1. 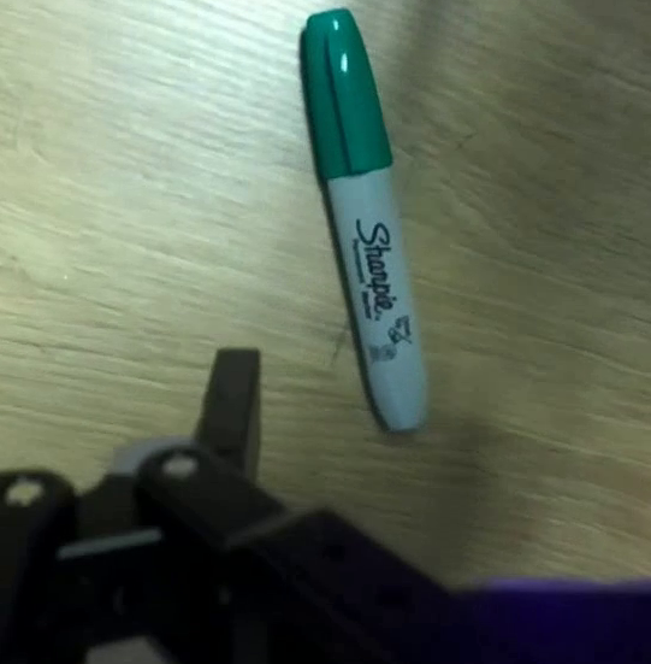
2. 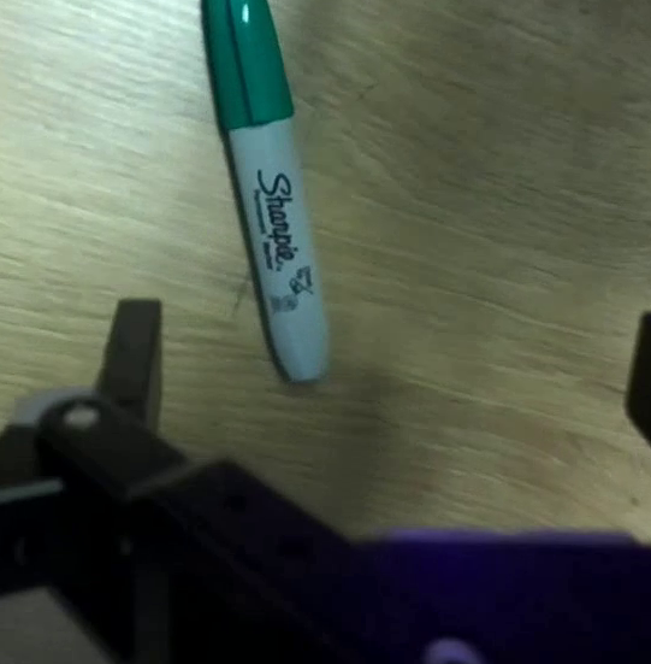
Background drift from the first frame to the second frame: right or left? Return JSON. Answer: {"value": "left"}
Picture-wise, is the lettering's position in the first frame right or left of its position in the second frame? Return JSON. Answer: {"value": "right"}
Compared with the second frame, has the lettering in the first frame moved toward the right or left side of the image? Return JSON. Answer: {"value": "right"}
